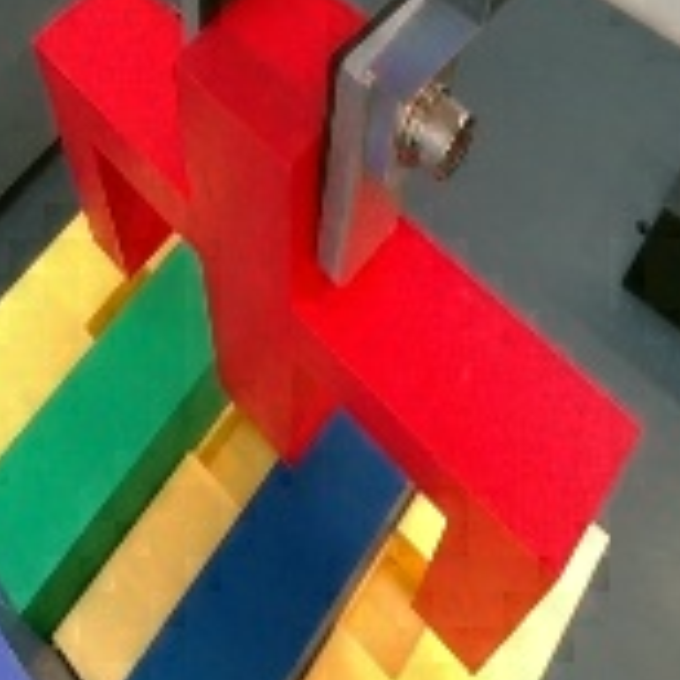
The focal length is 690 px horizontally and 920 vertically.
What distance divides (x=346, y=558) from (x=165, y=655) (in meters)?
0.061

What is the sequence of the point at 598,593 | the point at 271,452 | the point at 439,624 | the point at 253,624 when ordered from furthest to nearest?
1. the point at 598,593
2. the point at 271,452
3. the point at 253,624
4. the point at 439,624

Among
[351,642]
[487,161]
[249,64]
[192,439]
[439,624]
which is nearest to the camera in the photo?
[249,64]

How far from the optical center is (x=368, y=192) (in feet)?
0.434

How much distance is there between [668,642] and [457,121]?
25.2 centimetres

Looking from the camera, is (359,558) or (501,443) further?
(359,558)

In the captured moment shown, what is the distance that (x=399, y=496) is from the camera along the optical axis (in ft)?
0.766

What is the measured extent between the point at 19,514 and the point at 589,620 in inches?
9.04

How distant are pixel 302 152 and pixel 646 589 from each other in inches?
9.98

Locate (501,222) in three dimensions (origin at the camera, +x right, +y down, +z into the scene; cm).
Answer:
(8.4, -4.6, 37.8)

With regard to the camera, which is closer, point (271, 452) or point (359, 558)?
point (359, 558)

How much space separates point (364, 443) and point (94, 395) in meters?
0.095

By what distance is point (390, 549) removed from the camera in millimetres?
271

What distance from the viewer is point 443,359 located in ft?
0.485

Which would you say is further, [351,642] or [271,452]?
[271,452]

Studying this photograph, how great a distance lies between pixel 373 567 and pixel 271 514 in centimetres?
5.7

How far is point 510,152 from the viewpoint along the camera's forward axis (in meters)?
0.397

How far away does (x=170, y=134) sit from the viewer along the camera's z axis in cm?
16.8

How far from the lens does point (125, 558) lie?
0.244 metres

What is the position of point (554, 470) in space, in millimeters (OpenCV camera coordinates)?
(41, 19, 141)

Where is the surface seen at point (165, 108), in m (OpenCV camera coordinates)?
(-0.044, -0.045, 0.172)

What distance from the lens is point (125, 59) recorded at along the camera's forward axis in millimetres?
177

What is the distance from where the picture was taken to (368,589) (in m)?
0.267
